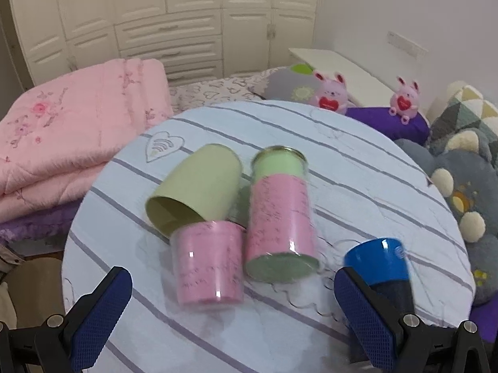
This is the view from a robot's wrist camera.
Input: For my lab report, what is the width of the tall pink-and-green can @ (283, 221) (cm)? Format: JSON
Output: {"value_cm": 5.9}
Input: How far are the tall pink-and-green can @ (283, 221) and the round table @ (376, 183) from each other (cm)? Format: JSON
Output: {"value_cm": 20.6}
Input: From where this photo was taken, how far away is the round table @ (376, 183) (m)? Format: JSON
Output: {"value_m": 0.315}
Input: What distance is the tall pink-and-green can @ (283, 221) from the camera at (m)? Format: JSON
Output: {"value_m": 0.204}
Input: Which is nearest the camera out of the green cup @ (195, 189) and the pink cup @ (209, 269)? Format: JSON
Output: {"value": "pink cup"}
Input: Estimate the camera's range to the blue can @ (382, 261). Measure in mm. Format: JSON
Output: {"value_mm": 178}
